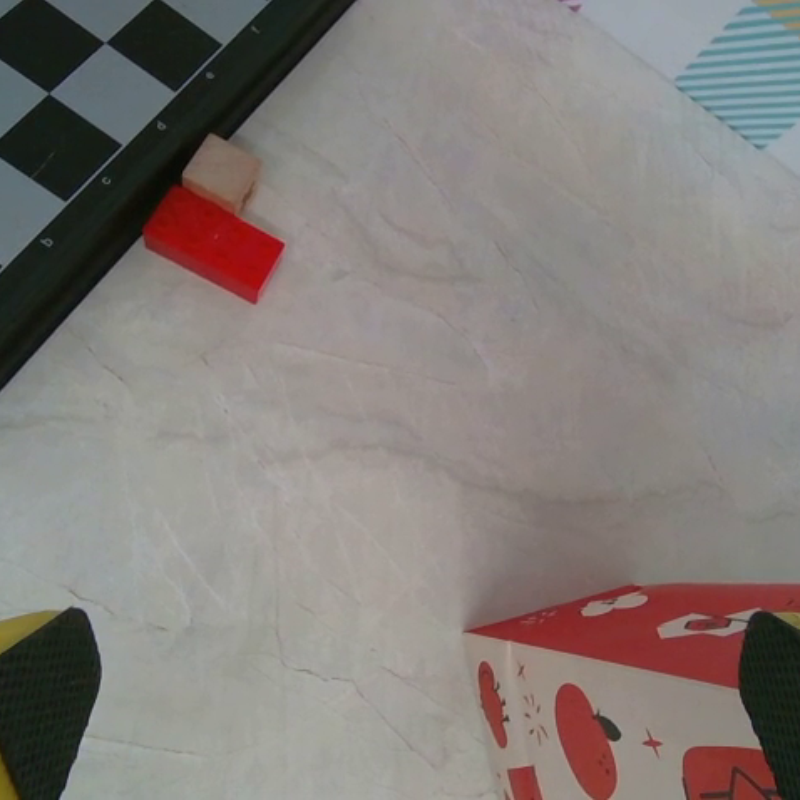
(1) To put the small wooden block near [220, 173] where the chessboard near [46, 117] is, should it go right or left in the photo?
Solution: Left.
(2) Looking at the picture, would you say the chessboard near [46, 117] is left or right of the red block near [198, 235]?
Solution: Left.
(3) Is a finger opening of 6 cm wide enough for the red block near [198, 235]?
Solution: Yes.
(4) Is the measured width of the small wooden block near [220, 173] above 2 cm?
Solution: Yes.
